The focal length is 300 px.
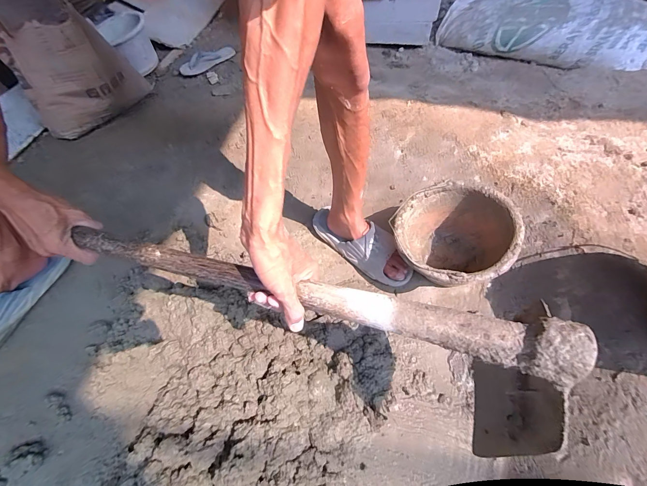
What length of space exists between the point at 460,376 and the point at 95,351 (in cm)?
78.8

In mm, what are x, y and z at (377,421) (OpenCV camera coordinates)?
(103, 339, 574)

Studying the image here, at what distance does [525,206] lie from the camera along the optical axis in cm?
79.7

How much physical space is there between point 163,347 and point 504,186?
3.078ft

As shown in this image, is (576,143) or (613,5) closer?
(576,143)

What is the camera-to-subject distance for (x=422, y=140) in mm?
897

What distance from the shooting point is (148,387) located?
0.63 m

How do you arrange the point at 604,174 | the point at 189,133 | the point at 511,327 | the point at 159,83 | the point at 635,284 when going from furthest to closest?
the point at 159,83
the point at 189,133
the point at 604,174
the point at 635,284
the point at 511,327

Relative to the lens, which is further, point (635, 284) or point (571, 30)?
point (571, 30)

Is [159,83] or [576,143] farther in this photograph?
[159,83]

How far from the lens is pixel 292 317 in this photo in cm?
36.8

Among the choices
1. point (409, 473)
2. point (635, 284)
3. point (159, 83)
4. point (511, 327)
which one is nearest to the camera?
point (511, 327)

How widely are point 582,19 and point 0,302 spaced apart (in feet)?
6.08

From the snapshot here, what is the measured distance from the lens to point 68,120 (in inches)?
38.35

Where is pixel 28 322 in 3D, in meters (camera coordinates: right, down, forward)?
(-0.648, 0.175, 0.663)

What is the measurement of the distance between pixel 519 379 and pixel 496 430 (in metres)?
0.07

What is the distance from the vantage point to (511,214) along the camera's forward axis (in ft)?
2.13

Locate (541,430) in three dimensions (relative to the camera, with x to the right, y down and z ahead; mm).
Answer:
(232, 199, 322)

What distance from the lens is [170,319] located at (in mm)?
671

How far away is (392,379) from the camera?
2.052 feet

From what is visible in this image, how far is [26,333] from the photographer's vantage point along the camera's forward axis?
65.2 centimetres

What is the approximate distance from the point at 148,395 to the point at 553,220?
3.325ft

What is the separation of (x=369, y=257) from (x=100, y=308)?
65.6 centimetres
